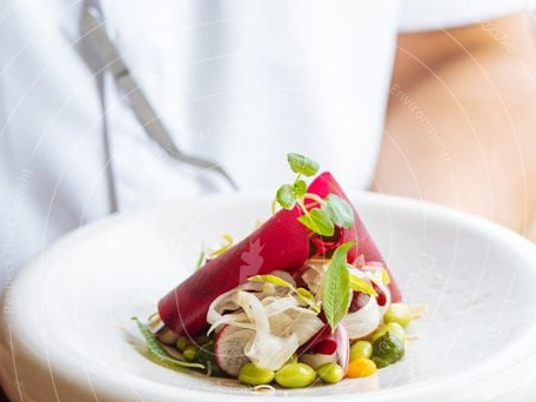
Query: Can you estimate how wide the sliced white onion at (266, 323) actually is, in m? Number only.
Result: 0.05
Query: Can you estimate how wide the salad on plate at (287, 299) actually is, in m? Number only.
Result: 0.12
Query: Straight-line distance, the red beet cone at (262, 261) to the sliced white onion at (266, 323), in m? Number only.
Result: 0.04
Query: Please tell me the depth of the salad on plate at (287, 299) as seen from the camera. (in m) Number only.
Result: 0.67
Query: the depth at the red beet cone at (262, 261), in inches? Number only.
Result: 27
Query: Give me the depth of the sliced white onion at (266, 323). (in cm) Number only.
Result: 66
